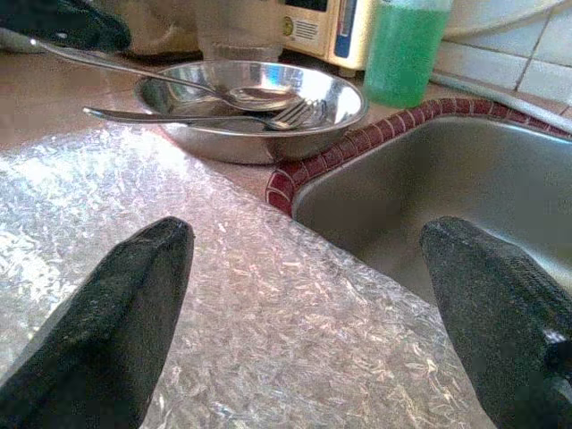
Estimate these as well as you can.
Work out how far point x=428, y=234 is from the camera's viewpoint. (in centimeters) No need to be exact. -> 10 centimeters
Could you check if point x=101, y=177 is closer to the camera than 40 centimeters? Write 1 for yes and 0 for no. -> 1
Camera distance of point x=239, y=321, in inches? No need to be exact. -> 4 inches
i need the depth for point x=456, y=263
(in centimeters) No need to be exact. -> 8 centimeters
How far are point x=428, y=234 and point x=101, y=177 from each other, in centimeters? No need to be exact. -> 16 centimeters
